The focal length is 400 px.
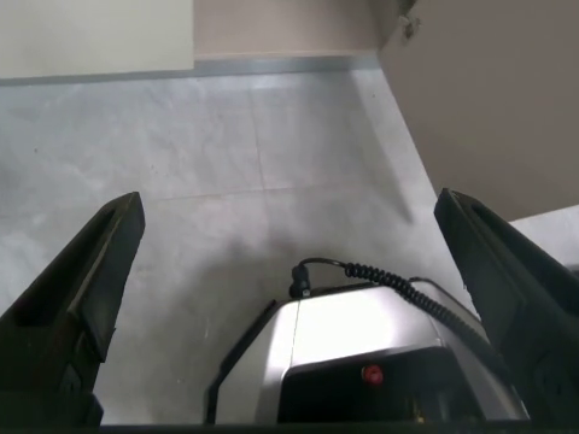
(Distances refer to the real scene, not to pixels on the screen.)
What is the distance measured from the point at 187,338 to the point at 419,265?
509 mm

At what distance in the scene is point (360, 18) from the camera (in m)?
0.813

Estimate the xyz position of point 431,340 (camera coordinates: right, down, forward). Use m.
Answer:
(0.202, 0.178, 0.572)

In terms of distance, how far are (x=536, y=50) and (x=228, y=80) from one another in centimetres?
57.3

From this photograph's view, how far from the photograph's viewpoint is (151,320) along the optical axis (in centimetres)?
72.6

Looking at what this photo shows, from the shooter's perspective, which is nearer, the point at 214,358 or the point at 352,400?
the point at 352,400

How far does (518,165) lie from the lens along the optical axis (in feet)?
1.876

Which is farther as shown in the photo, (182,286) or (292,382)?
(182,286)

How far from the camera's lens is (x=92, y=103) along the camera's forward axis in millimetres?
778

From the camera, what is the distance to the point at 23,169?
72.7 centimetres

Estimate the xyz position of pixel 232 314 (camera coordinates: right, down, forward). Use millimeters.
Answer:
(-114, 191, 761)

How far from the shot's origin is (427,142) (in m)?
0.748

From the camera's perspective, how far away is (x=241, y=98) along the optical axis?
2.802 ft

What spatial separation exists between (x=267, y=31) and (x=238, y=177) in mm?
293

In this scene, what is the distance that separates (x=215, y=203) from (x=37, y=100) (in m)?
0.413

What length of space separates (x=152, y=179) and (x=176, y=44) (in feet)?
0.885

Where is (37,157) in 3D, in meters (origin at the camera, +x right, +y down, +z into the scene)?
(-0.498, -0.118, 0.737)

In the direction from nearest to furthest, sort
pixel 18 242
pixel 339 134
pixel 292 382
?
pixel 292 382, pixel 18 242, pixel 339 134

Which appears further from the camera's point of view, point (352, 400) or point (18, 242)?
point (18, 242)

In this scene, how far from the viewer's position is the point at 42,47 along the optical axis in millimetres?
582

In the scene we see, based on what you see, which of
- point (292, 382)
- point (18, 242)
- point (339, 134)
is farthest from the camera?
point (339, 134)

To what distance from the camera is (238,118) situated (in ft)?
2.768

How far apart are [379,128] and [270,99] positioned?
25.7 centimetres
